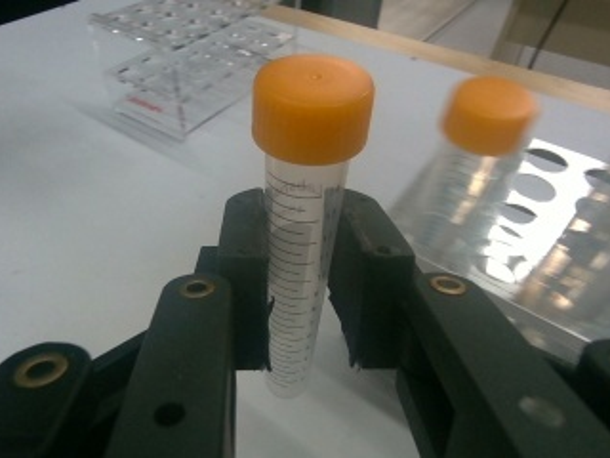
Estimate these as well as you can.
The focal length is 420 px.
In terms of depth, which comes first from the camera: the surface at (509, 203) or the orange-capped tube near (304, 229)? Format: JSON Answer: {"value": "orange-capped tube near (304, 229)"}
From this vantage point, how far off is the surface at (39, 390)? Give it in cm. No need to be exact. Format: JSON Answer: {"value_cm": 5}
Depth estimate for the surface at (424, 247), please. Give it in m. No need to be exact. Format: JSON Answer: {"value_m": 0.15}
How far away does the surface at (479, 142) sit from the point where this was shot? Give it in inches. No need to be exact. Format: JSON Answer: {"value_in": 4}
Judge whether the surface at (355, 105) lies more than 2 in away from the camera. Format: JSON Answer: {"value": true}
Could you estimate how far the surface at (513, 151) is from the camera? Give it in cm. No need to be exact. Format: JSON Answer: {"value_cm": 11}
